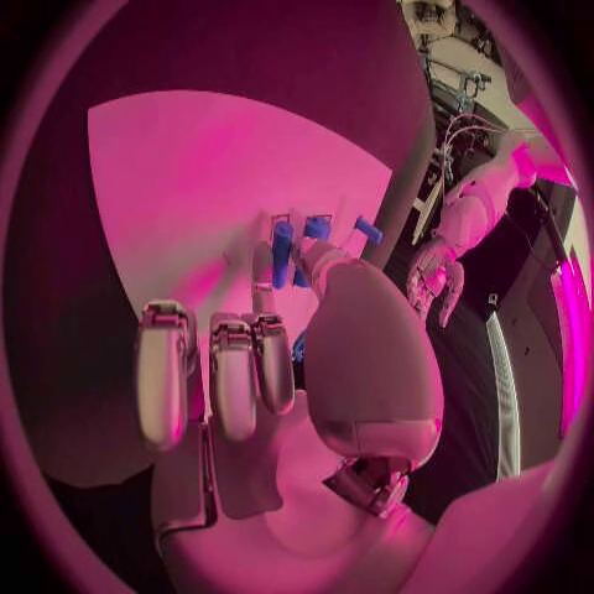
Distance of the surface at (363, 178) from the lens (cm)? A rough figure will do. Approx. 20 centimetres.
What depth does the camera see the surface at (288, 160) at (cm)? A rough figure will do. Approx. 12 centimetres.
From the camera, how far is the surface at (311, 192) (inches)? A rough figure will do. Approx. 6 inches.
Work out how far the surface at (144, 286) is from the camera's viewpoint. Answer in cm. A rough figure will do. Approx. 9 centimetres.
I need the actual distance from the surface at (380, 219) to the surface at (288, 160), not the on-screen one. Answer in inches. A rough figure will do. Approx. 12 inches.
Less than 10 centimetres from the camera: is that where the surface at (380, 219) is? Nope.
